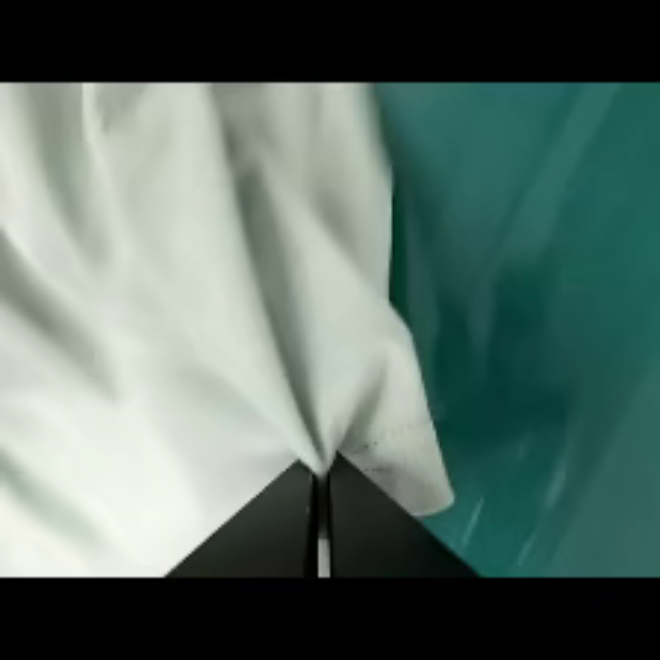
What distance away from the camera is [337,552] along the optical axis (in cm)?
11.7

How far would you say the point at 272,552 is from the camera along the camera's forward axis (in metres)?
0.113

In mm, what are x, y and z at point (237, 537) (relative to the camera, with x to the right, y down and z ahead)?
(-9, 30, 118)

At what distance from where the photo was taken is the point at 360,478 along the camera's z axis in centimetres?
14.6

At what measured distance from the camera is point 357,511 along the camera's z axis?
0.129 m

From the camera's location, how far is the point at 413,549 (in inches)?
4.41

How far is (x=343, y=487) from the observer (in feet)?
0.464

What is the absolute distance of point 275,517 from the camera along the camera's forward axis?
0.127 m

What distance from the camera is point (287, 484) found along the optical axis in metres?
0.144

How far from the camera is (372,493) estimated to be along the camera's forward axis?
137mm
